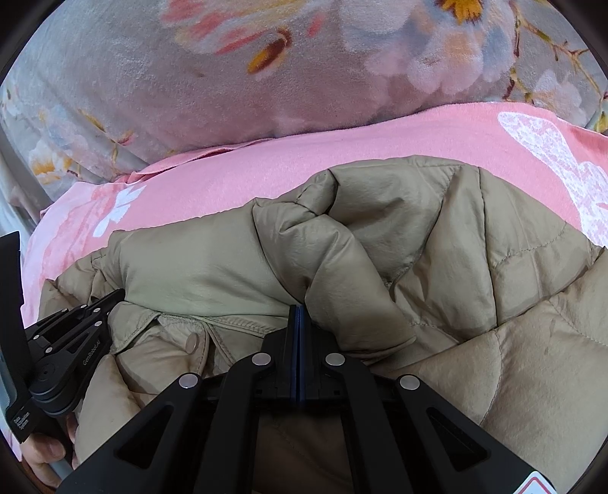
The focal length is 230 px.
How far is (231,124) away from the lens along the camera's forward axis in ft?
0.801

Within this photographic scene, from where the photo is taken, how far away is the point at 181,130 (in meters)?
0.248

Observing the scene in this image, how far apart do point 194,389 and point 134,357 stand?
90 millimetres

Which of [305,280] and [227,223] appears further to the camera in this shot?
[227,223]

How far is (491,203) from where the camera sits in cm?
8.3

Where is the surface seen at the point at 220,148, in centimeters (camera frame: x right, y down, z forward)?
(-11.5, -14.3, 28.0)

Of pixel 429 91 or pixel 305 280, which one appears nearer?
pixel 305 280

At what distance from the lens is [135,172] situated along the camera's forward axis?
0.314 meters

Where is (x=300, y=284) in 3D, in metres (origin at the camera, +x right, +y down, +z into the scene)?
(-0.002, 0.013, 0.103)

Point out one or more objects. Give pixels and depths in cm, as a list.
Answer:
- jacket (474, 266): 7.9 cm

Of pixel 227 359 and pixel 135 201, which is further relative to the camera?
pixel 135 201

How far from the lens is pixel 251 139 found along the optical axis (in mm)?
271

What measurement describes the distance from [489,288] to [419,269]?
0.034m

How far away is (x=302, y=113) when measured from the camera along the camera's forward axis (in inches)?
8.99

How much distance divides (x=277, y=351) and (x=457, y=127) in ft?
0.835

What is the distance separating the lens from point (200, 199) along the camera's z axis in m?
0.209

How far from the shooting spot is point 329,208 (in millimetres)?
103

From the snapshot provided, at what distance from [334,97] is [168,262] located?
21.8 centimetres
